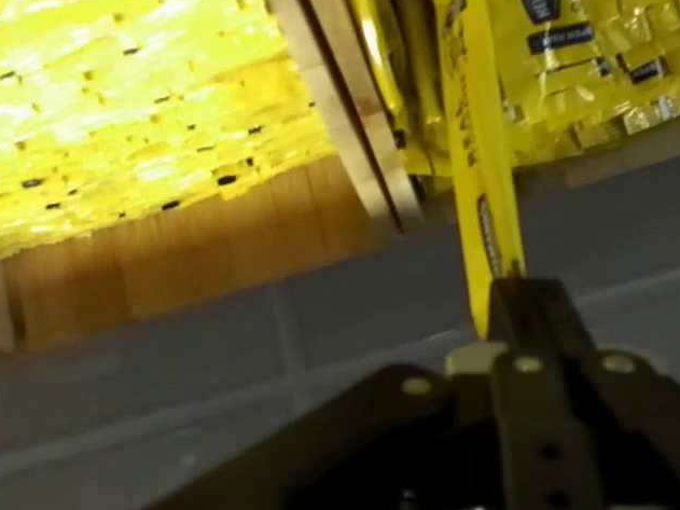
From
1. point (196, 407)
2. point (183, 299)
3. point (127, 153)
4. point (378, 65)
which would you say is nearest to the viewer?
point (378, 65)

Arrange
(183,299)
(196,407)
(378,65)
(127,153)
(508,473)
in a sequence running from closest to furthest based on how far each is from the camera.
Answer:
(508,473), (378,65), (127,153), (183,299), (196,407)

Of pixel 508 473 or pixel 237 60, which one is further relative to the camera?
pixel 237 60

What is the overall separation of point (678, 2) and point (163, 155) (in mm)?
168

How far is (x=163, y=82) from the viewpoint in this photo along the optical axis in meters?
0.226

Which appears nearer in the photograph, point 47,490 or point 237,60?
point 237,60

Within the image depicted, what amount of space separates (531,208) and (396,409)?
0.208 meters

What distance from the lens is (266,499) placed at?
0.096 metres

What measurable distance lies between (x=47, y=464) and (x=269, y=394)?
4.64 inches

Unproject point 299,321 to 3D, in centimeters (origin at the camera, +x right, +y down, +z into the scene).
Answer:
(-1.9, 3.1, 37.0)

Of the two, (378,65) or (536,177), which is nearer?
(378,65)

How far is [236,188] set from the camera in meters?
0.300

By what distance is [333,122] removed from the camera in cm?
23.7

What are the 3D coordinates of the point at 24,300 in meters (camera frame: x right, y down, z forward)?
(-0.123, 0.018, 0.315)

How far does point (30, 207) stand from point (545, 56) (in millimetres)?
177

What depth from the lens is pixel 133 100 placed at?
0.764 ft

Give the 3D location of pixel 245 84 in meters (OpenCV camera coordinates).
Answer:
(-0.028, -0.050, 0.235)

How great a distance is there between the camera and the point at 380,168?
252 mm

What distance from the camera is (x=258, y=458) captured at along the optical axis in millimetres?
103

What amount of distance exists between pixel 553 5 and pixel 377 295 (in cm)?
16.8

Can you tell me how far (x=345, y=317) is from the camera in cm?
36.4

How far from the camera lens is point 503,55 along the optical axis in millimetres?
235
